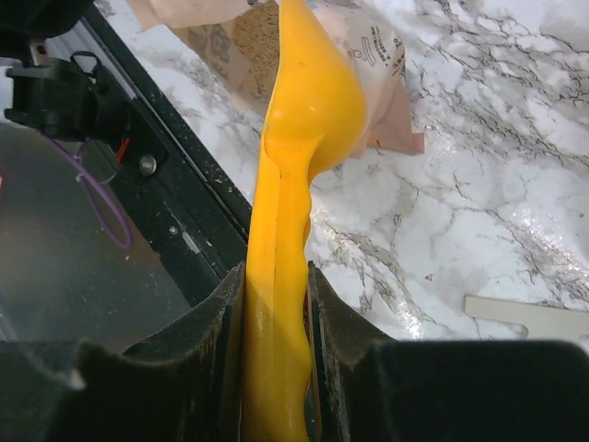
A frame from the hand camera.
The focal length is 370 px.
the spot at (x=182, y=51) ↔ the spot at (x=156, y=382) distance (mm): 545
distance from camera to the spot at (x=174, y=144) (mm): 520
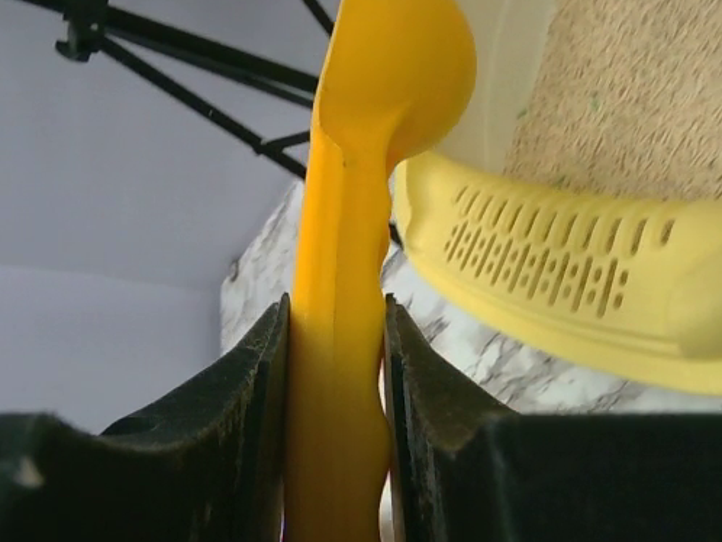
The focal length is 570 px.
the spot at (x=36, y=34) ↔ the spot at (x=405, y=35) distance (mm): 554
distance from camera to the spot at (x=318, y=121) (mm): 144
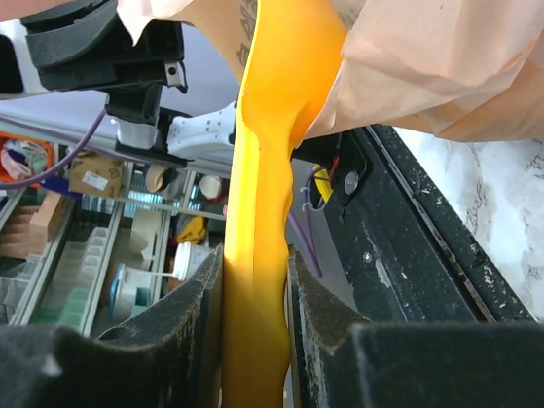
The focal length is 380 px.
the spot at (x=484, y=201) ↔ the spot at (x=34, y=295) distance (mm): 2324
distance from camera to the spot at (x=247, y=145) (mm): 142
